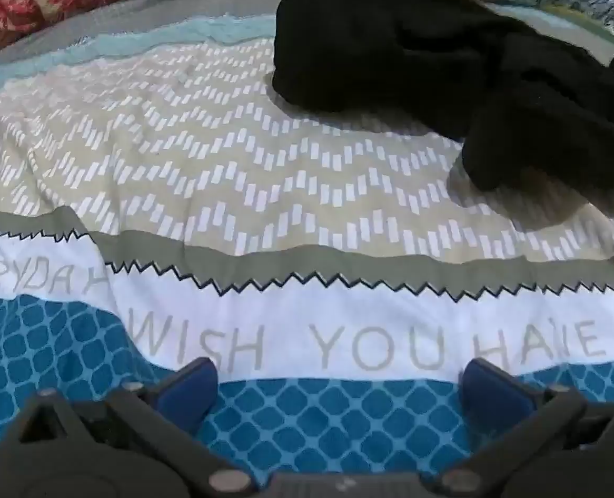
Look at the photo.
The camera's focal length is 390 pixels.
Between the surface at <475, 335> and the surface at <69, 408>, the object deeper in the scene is the surface at <475, 335>.
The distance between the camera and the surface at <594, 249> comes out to 14.9 cm.
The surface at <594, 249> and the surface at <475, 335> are 8.6 cm apart.
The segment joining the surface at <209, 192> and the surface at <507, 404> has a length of 15.2 cm.
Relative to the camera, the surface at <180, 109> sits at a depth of 23.5 cm.
